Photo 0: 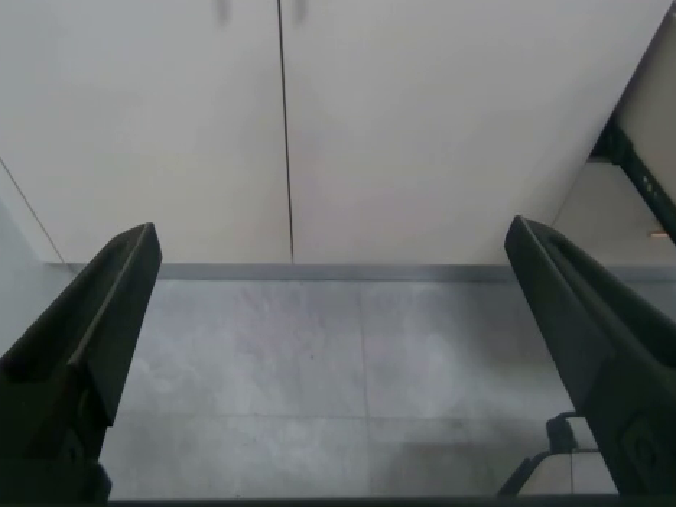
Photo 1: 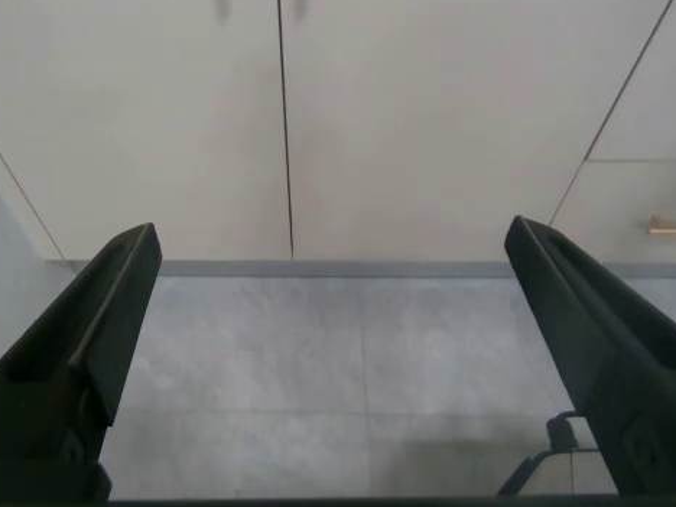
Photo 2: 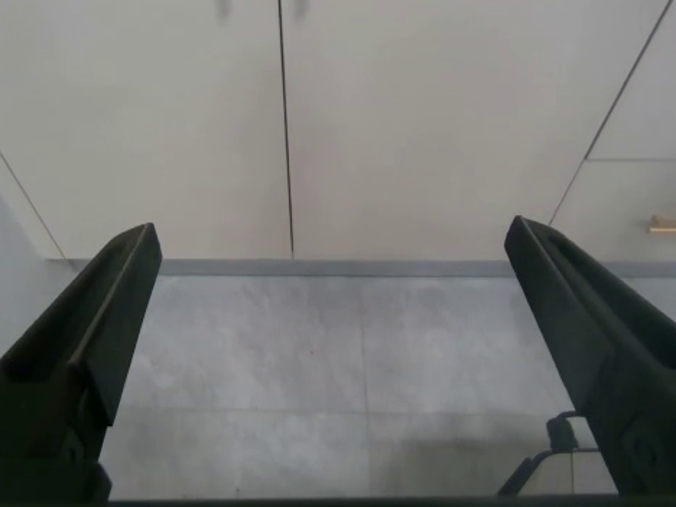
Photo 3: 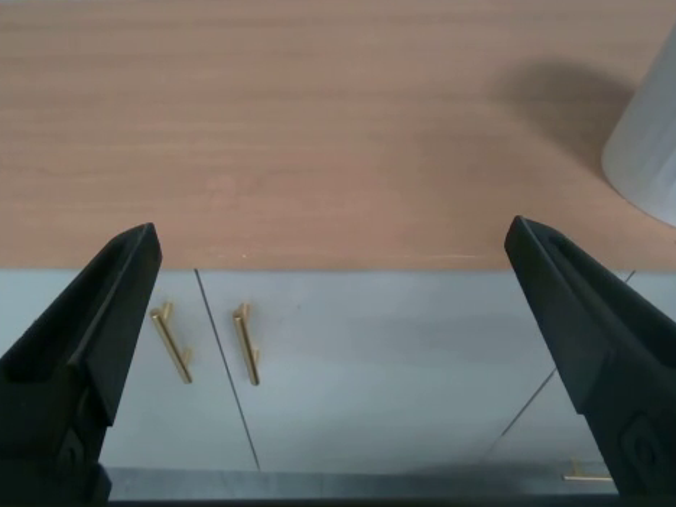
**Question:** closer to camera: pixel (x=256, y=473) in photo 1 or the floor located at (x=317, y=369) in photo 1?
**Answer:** Pixel (x=256, y=473) in photo 1.

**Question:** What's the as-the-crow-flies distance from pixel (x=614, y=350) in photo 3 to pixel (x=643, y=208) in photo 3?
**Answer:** 411 mm.

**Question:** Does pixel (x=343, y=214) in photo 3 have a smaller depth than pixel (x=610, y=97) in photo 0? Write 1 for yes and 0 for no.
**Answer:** 1

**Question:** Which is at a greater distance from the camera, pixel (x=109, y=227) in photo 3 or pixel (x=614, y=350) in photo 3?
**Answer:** Pixel (x=109, y=227) in photo 3.

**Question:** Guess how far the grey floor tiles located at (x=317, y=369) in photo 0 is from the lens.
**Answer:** 800 mm.

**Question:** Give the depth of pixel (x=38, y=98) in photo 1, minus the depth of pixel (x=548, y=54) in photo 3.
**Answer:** -94 mm.

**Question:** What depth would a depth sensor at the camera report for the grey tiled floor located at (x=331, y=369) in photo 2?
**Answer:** 799 mm.

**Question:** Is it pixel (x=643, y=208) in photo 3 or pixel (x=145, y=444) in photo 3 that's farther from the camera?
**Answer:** Pixel (x=145, y=444) in photo 3.

